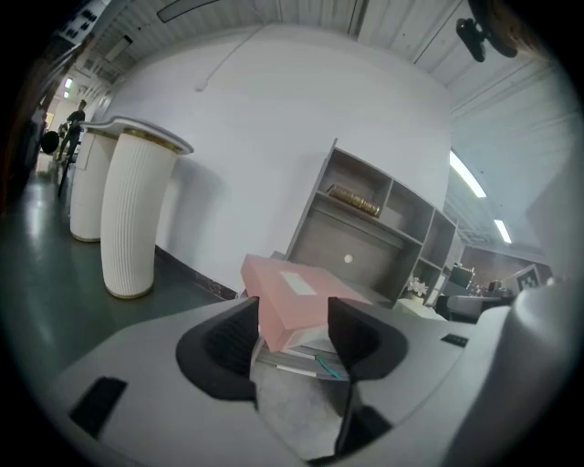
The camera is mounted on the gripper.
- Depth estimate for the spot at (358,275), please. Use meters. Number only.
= 0.706
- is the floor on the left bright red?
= no, it's dark green
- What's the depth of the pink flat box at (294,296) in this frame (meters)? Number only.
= 0.246
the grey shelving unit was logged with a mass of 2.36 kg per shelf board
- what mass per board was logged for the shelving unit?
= it was logged at 2.36 kg per shelf board.
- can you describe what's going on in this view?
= a gripper with two dark fingers is around a pink box in an indoor space with a plain white wall. there's a grey shelving unit behind it, and a table with ribbed white column legs on the left. the floor is dark green and bright strip lights hang on the right.
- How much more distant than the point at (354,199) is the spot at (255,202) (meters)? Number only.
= 0.187
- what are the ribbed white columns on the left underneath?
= a tabletop with a shiny edge
